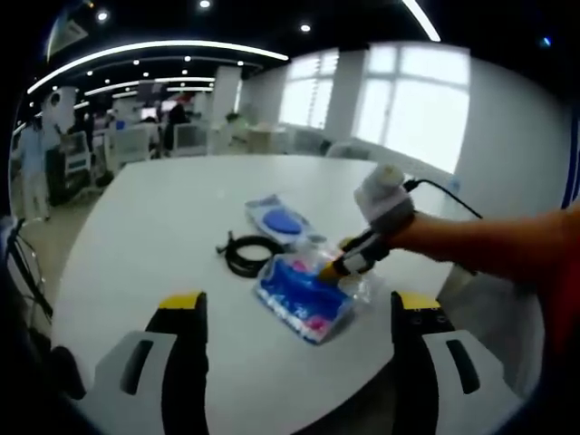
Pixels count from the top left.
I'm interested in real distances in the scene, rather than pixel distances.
d(the spot at pixel [368, 168], the spot at pixel [329, 180]) ... 79 cm
distance the spot at pixel [441, 163] to the spot at pixel [266, 349] ... 254 cm
distance from camera to the spot at pixel [352, 359] ... 19 cm
